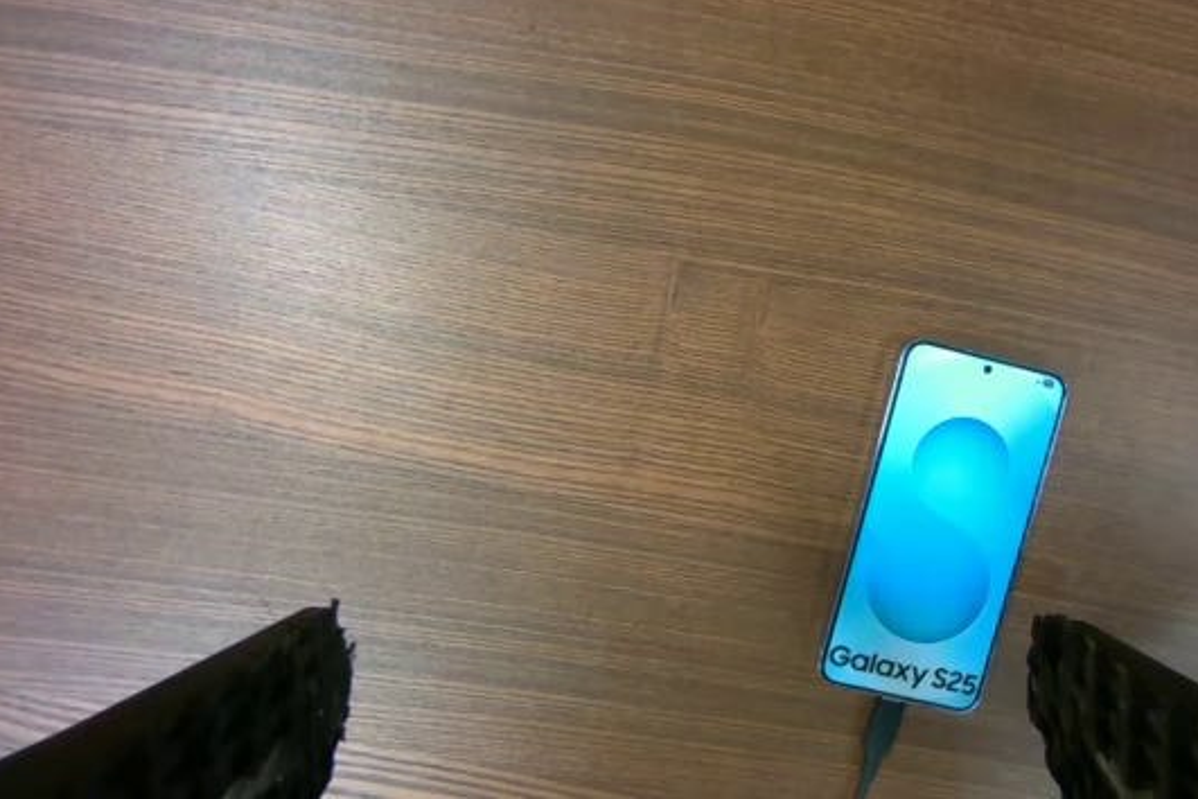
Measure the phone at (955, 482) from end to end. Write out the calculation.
Actual span ≈ 14.5 cm
Edge pixels: (897, 698), (988, 360)
Span in pixels = sqrt((988 - 897)^2 + (698 - 360)^2) = 350 px
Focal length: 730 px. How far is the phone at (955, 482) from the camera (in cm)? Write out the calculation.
Depth = focal length * actual span / span in pixels = 730 * 14.5 / 350 = 30.2 cm
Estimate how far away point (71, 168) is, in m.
0.278
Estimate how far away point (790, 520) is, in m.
0.304
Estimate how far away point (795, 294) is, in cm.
29.8
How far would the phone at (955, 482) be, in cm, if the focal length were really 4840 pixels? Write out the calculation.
Depth = focal length * actual span / span in pixels = 4840 * 14.5 / 350 = 200.5 cm
